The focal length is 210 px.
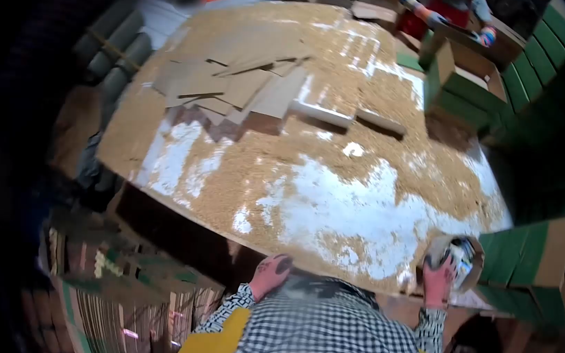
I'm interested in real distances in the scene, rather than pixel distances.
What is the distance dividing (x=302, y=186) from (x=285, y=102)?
0.287 meters

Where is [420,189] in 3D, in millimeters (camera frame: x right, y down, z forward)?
(457, 37, 599)

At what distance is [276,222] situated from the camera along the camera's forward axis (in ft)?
2.146

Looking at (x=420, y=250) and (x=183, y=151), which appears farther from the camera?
(x=183, y=151)

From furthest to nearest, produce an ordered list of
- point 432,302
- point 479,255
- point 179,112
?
1. point 179,112
2. point 479,255
3. point 432,302

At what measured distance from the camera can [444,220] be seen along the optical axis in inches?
21.67

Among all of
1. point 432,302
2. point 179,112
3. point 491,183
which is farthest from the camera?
point 179,112

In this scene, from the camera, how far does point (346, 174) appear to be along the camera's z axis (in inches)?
26.09

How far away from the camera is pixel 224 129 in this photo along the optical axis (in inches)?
30.95

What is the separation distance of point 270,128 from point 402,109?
47.5 cm

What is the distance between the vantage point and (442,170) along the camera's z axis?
1.964 feet

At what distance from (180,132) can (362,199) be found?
29.93 inches

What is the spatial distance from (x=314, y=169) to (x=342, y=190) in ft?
0.374

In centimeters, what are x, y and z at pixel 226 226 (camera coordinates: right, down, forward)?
(-18.5, 15.9, 66.5)

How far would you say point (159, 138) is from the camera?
0.782 meters

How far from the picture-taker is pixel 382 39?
0.796 metres

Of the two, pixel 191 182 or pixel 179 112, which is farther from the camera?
pixel 179 112

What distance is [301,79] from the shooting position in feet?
2.323

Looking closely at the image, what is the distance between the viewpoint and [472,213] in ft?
1.732

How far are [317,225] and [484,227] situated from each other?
64.9cm

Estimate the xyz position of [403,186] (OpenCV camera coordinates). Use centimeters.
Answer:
(39.6, 2.7, 61.7)

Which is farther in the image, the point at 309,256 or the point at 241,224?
the point at 241,224

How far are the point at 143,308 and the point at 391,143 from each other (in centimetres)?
111.9
